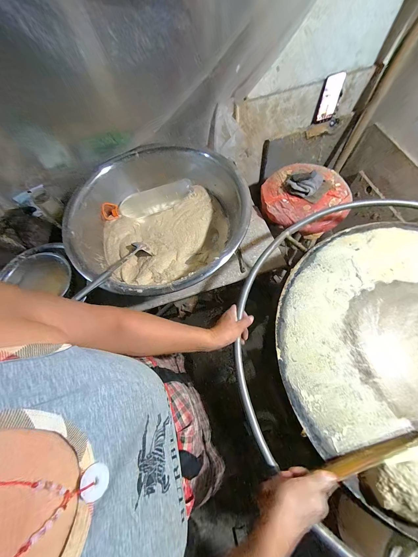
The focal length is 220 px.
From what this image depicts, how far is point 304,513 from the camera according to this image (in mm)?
314

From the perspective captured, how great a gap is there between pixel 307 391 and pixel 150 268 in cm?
57.5

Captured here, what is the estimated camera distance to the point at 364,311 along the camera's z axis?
19.87 inches

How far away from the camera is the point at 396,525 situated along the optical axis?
0.37 m

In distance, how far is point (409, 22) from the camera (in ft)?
2.38

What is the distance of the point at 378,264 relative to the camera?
55.0 centimetres

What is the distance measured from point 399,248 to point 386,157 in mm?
632

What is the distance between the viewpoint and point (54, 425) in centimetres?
18.3

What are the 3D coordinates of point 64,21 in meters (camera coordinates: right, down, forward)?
(-0.310, -0.552, 0.479)

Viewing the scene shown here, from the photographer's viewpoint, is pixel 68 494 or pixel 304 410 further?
pixel 304 410

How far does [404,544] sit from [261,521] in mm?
465

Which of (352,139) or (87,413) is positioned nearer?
(87,413)

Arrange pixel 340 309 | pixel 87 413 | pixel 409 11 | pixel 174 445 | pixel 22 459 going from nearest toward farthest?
pixel 22 459, pixel 87 413, pixel 174 445, pixel 340 309, pixel 409 11

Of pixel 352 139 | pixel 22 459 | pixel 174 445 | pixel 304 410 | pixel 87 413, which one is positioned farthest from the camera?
pixel 352 139

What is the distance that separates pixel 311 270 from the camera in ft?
1.83

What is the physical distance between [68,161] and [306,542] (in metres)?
1.36

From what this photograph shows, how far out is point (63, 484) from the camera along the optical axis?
17.3 cm

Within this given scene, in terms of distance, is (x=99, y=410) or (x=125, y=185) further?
(x=125, y=185)

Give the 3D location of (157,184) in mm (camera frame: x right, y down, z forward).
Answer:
(-204, -377, 892)

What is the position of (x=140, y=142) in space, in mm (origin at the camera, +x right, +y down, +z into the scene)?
(-254, -507, 832)

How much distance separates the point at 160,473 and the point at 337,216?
85.7 centimetres

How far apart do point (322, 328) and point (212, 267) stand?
0.30 m

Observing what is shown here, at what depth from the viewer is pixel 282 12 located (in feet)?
2.01
